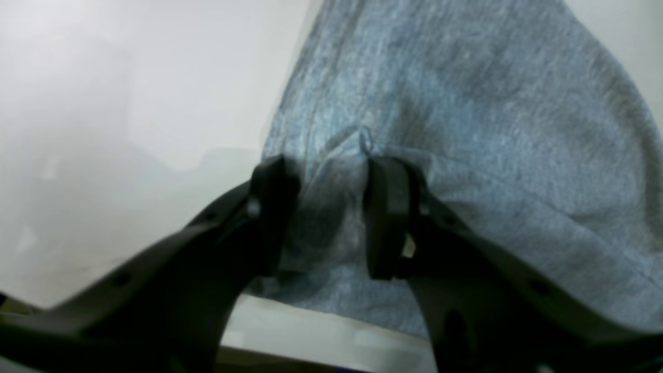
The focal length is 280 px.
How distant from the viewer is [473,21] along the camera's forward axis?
0.360 ft

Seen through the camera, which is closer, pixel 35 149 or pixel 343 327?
pixel 35 149

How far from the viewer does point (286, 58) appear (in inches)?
4.23

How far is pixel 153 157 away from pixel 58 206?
0.042m

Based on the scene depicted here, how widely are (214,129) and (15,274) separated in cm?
10.9

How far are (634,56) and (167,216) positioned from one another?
24.4 centimetres

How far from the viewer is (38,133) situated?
0.100 metres

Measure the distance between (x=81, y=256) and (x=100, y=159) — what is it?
4.9 centimetres

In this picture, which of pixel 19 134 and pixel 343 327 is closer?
pixel 19 134

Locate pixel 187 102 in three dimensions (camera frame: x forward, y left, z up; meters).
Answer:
(0.110, 0.059, 0.034)

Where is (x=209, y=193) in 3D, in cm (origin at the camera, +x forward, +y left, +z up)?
(12.5, 5.7, -0.2)

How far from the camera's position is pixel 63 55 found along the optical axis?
0.094 metres

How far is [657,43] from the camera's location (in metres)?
0.142

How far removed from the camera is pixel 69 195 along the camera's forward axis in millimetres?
111

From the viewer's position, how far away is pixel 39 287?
125 mm

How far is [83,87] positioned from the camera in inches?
3.88

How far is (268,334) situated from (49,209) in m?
0.109

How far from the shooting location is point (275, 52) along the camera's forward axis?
10.9cm

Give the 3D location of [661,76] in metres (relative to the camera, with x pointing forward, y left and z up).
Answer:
(0.152, -0.180, 0.063)
